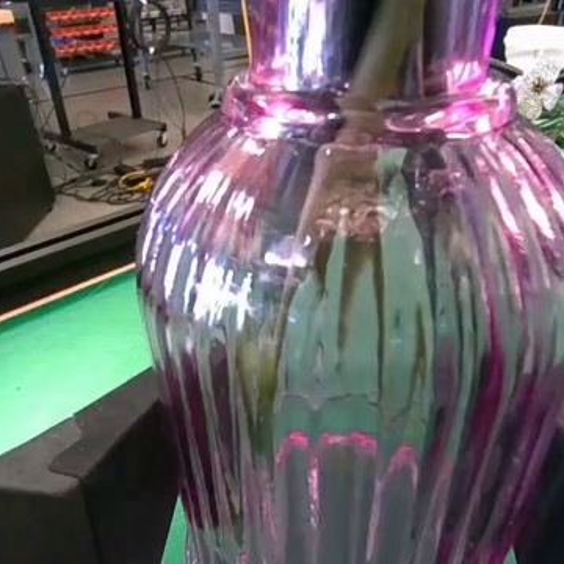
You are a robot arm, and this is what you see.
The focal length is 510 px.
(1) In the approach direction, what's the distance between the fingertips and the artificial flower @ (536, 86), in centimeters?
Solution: 25.8
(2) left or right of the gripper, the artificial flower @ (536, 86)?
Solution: right
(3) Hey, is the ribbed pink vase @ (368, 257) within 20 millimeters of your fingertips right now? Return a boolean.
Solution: False
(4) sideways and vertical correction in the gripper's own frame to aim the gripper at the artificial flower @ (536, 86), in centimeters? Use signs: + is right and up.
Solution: 15.6, 6.6
